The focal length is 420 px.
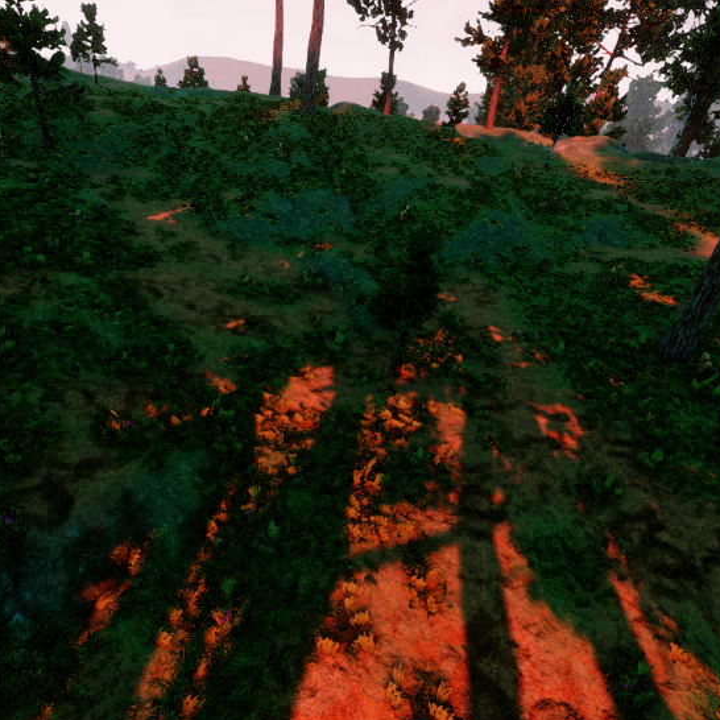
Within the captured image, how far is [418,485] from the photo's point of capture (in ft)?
24.6

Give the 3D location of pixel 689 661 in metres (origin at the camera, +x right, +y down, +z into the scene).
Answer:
(4.36, 3.99, 5.70)

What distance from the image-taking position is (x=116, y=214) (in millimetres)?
14905

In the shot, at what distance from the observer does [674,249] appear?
18.9 meters

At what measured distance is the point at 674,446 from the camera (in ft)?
30.4

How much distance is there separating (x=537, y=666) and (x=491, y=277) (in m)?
13.5

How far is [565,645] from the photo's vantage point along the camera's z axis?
569cm

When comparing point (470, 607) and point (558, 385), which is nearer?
point (470, 607)

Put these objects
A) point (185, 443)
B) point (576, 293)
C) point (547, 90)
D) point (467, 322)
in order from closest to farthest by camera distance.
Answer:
point (185, 443), point (467, 322), point (576, 293), point (547, 90)

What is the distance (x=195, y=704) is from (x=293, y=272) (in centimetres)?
1183

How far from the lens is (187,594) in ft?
17.9

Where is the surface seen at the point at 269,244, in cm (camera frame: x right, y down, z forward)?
(-339, -432, 1566)

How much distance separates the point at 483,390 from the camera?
1007 cm

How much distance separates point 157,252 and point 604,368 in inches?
530

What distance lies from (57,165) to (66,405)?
15.3 metres

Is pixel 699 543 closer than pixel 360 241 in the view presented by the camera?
Yes

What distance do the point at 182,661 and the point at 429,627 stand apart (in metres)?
3.06

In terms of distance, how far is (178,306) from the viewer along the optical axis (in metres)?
10.9

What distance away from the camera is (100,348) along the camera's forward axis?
858 cm

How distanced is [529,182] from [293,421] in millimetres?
21436

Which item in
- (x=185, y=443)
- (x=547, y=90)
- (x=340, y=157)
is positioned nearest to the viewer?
(x=185, y=443)

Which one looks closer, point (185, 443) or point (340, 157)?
point (185, 443)

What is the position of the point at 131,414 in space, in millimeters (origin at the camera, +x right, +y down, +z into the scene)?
(-4029, 955, 7359)
